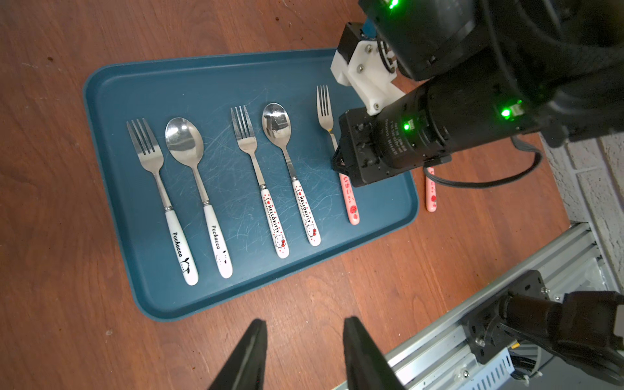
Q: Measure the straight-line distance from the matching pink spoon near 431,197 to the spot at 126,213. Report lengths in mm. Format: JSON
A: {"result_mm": 405}
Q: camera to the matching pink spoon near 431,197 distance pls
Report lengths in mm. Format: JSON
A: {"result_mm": 346}
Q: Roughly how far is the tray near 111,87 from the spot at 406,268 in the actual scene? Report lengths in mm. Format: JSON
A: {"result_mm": 432}
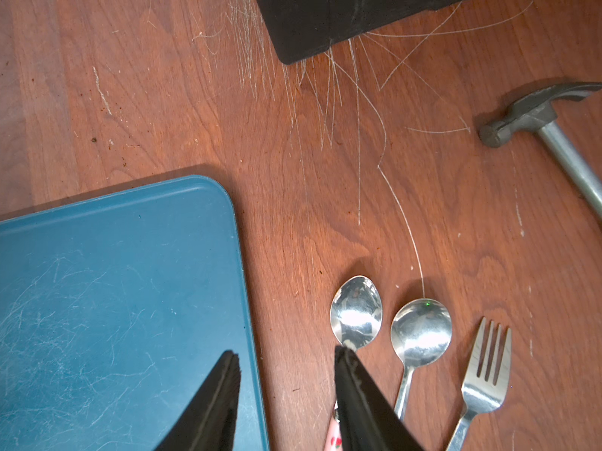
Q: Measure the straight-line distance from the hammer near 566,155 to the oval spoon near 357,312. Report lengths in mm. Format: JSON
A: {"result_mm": 165}
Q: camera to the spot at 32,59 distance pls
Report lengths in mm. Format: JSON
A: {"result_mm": 250}
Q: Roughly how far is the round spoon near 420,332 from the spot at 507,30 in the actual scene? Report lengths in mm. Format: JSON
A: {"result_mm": 210}
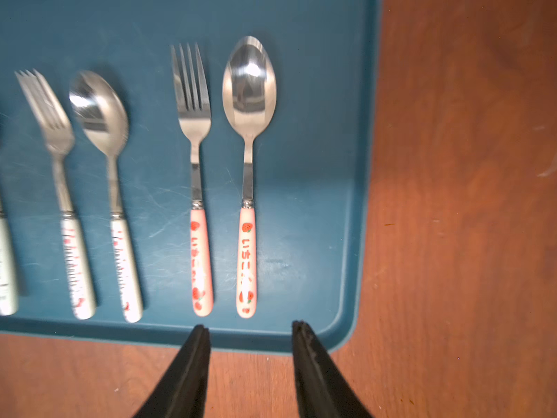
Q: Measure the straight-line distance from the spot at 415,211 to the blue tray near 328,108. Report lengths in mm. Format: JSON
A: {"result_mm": 95}
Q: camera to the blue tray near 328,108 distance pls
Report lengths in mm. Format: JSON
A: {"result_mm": 167}
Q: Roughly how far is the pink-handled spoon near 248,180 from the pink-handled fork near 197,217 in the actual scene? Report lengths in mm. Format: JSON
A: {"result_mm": 45}
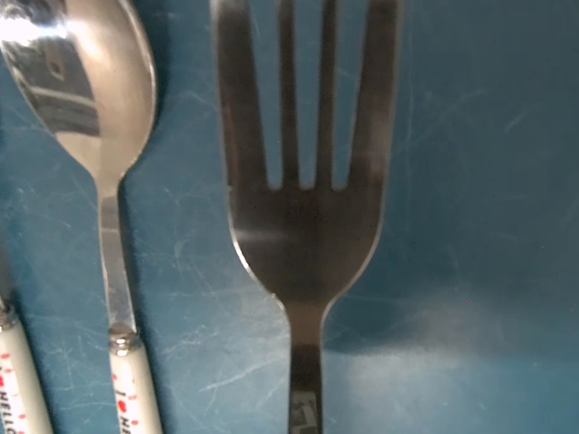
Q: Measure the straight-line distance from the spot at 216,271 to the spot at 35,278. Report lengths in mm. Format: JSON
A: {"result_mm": 58}
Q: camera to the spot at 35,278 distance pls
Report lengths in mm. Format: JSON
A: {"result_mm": 131}
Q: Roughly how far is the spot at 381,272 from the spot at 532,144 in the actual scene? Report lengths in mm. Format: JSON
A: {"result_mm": 45}
